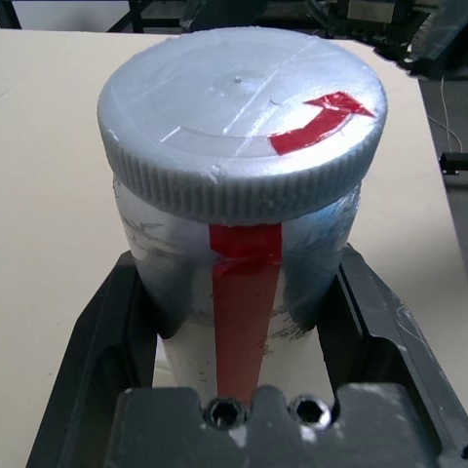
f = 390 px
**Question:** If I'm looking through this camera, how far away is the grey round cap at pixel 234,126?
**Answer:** About 6.1 centimetres.

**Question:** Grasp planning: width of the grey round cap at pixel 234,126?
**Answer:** Somewhere near 4.6 centimetres.

